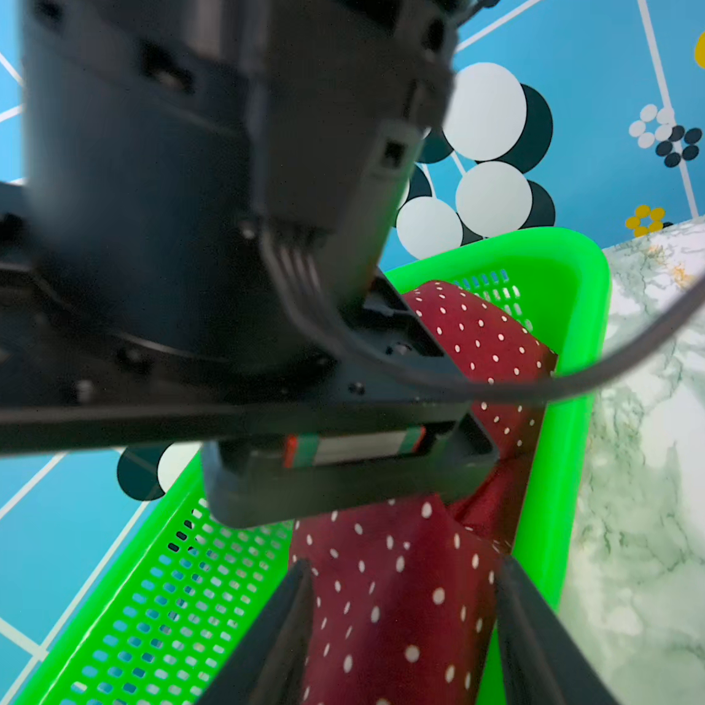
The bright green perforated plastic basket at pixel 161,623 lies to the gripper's left.
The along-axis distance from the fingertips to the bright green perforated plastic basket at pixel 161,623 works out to 10.0 centimeters.
